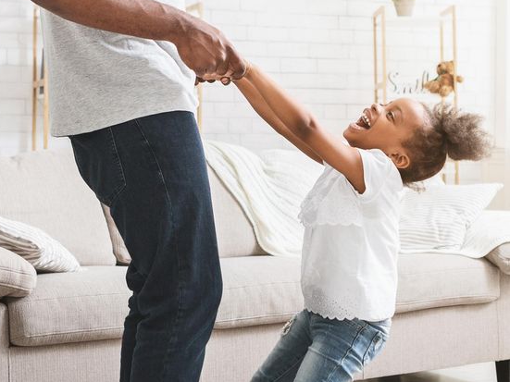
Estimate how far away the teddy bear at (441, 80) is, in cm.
450.8
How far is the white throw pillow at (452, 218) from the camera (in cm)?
347.5
